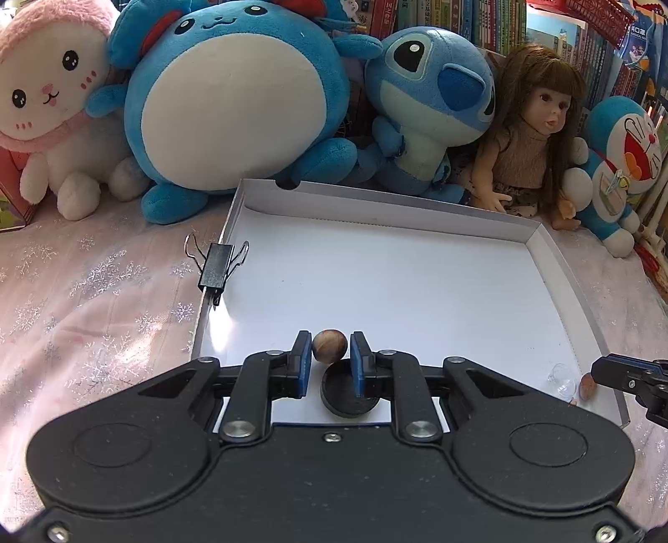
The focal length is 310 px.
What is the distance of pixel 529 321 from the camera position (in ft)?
0.732

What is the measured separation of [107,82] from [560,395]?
458 mm

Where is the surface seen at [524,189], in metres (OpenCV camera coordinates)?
(0.243, -0.094, 0.332)

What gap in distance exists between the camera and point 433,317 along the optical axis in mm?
213

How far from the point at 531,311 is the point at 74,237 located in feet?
1.369

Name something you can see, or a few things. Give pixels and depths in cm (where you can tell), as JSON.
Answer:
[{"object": "brown ball", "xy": [329, 346], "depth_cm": 15.6}, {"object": "white tray", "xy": [538, 234], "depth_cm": 27.4}, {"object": "black cap", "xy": [350, 391]}]

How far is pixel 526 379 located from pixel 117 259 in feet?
1.069

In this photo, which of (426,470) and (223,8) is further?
(223,8)

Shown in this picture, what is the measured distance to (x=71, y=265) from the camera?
19.4cm

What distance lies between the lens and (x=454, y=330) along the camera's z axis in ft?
0.683

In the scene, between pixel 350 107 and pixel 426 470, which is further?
pixel 350 107

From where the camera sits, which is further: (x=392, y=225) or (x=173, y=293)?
(x=392, y=225)

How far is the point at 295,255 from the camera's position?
229mm

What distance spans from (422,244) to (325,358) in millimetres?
148

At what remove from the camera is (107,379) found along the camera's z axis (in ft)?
0.467

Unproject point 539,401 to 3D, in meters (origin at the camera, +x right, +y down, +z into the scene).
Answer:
(0.052, 0.035, 0.060)

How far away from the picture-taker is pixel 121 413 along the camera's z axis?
0.055m

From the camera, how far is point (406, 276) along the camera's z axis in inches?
9.25
